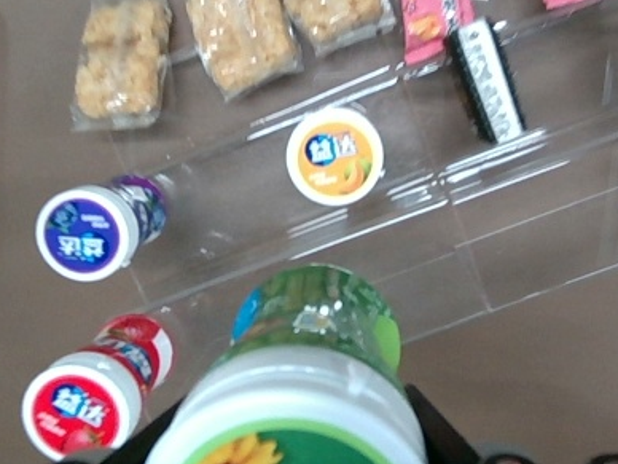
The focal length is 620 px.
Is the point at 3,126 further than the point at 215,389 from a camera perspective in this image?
Yes

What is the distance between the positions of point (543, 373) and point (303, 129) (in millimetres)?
338

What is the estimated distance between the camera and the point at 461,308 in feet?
1.74

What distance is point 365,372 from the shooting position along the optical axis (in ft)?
0.40

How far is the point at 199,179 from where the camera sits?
52.7 centimetres

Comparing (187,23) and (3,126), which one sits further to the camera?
(3,126)

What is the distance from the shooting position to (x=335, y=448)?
0.11m

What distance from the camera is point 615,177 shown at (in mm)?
493

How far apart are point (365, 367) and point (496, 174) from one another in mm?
412

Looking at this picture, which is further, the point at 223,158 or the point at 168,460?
the point at 223,158

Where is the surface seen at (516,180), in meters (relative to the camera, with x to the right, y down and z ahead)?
(0.174, -0.043, 0.501)

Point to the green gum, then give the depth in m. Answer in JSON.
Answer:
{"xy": [295, 445], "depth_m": 0.111}

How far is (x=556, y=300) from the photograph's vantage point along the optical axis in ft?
1.71

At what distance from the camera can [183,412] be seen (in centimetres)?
12.0

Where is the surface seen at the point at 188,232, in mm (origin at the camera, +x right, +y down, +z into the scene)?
(-103, -1, 539)

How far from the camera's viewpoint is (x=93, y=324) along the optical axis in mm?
565

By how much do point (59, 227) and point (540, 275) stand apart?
37.7 cm

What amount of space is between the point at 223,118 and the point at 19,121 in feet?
0.58
